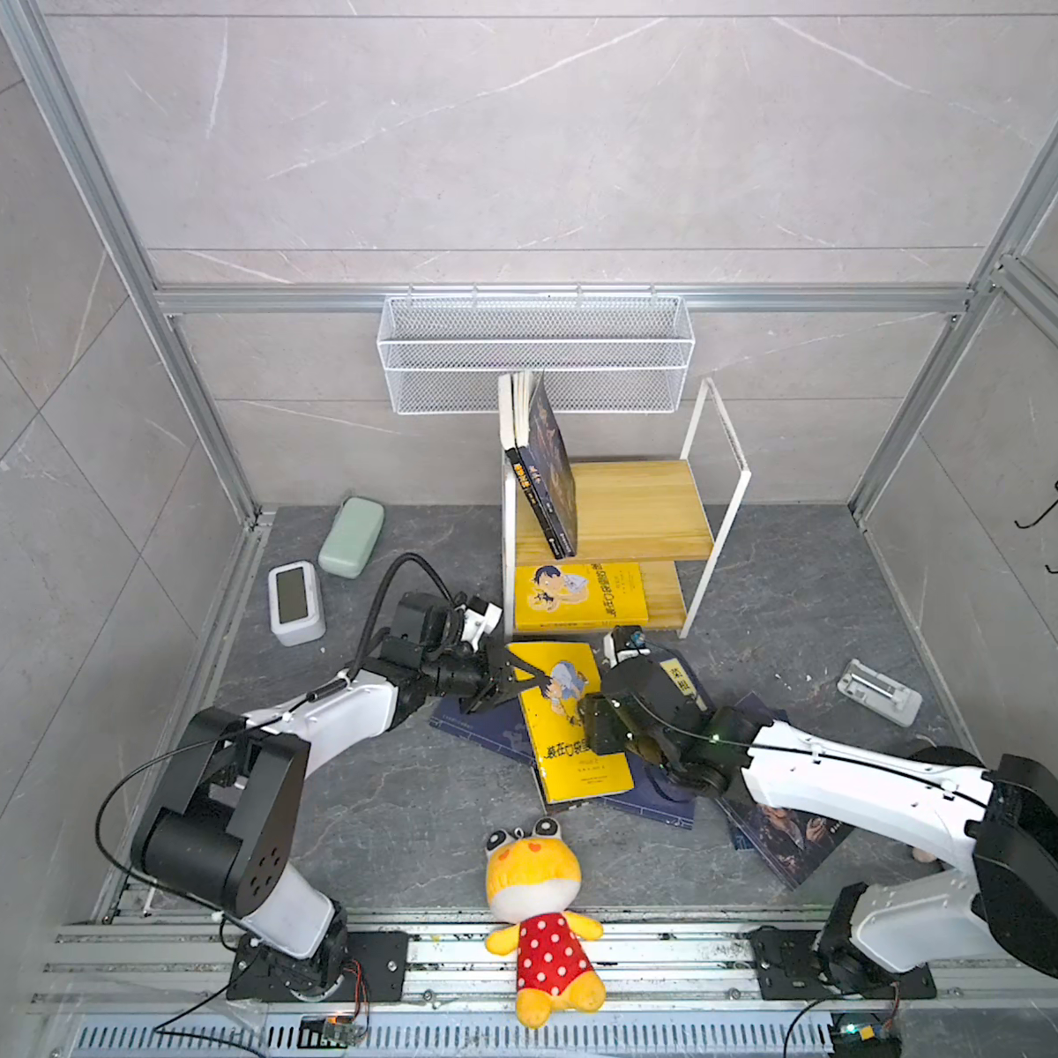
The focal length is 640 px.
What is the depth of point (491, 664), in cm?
78.4
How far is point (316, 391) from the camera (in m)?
1.078
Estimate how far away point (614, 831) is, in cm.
85.4
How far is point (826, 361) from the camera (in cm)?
104.5
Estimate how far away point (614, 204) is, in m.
0.855
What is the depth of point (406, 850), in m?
0.839
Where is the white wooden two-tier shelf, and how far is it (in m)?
(649, 513), 0.936 m
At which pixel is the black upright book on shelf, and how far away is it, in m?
(529, 417), 0.763 m
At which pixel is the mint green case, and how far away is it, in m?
(350, 540), 1.154 m
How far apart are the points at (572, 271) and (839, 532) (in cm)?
69.5
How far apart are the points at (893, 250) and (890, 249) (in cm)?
0.5
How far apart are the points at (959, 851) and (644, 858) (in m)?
0.446
